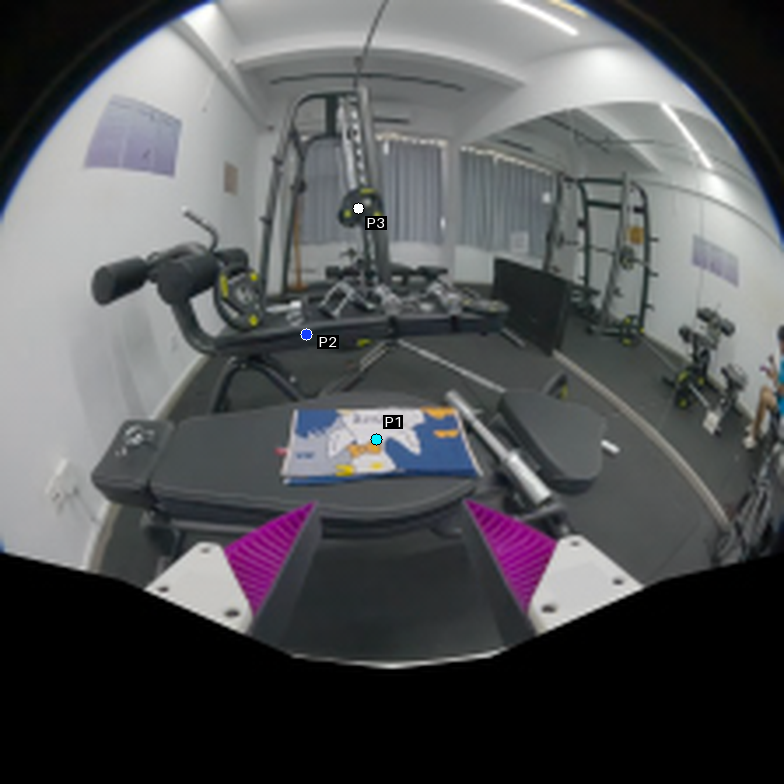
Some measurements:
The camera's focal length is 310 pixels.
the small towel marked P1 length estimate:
0.36 m.
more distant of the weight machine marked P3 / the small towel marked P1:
The weight machine.
